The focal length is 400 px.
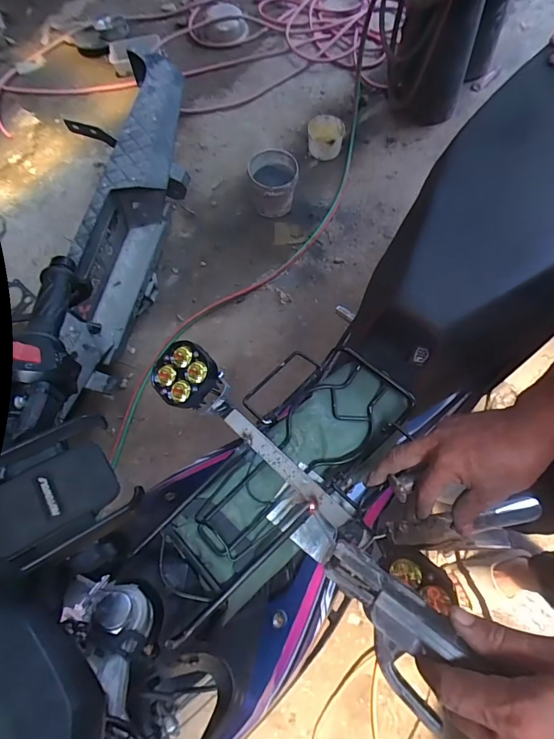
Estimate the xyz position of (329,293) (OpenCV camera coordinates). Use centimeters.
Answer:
(20.0, -28.9, 150.1)

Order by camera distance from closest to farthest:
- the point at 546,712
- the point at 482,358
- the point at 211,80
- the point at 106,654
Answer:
1. the point at 546,712
2. the point at 106,654
3. the point at 482,358
4. the point at 211,80

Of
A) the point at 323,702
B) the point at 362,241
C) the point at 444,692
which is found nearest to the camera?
the point at 444,692

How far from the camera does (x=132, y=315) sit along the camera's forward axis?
4.858 ft

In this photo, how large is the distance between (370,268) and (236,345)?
598 mm

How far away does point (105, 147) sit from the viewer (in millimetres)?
1745

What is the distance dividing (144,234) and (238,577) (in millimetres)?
1436

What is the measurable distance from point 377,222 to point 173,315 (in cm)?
92.4

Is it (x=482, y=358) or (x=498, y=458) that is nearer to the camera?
(x=498, y=458)

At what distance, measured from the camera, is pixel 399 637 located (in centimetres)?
26.9

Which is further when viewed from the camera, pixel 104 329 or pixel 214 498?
pixel 104 329

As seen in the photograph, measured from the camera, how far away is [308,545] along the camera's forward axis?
1.442ft

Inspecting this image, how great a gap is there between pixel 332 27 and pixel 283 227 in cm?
114.5

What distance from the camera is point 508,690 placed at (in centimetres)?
22.6

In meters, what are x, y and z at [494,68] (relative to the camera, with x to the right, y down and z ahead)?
(1.005, -1.392, 1.826)

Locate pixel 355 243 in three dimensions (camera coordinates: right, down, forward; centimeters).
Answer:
(31.6, -50.7, 158.6)

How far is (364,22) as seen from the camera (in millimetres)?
1885

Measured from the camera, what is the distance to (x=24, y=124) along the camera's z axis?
1.83 m

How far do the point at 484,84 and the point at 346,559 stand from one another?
2.32 m

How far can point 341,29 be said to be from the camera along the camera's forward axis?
6.314 feet

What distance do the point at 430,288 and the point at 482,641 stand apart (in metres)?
0.46

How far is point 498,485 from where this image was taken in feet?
1.13

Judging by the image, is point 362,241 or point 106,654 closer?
point 106,654
